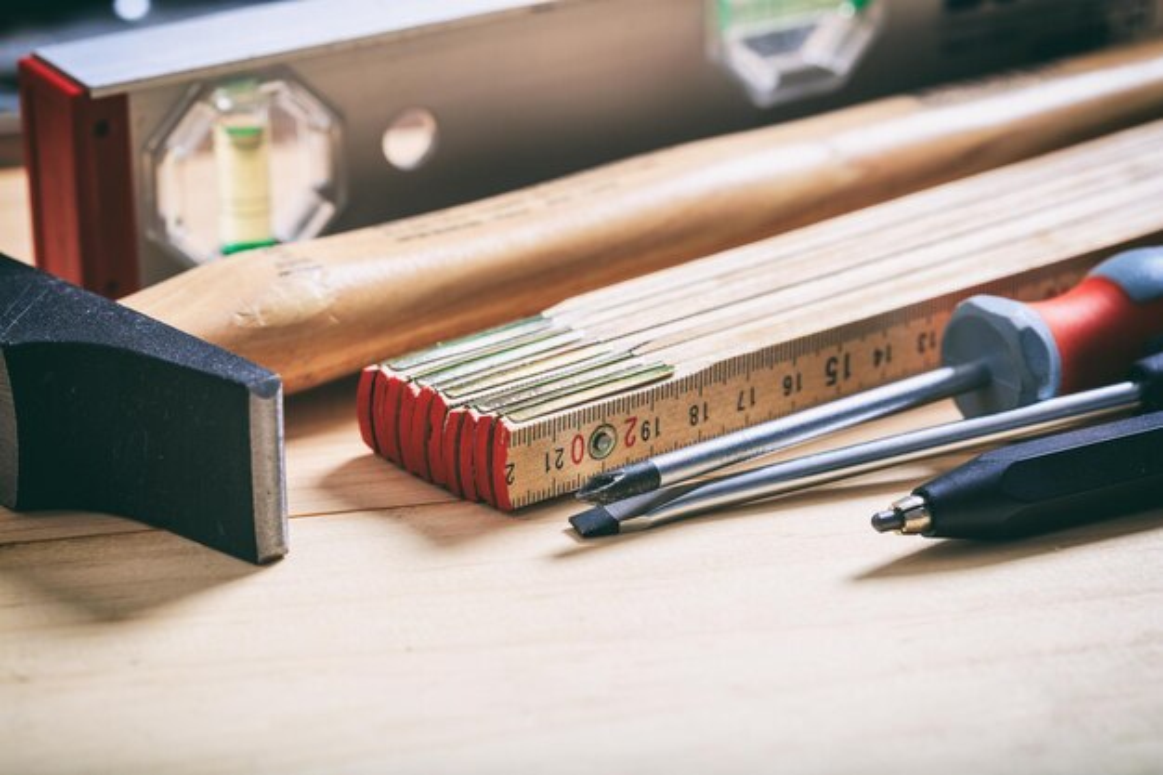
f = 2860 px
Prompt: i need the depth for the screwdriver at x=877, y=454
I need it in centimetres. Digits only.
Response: 54.2

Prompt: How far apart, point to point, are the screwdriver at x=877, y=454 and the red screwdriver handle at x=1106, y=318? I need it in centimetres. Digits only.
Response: 6.0

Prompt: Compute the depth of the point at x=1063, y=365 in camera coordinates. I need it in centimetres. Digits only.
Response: 56.0

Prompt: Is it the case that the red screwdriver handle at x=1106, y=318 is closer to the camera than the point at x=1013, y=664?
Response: No.

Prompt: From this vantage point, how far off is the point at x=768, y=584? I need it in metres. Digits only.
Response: 0.514

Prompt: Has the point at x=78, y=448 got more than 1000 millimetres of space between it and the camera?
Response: No.

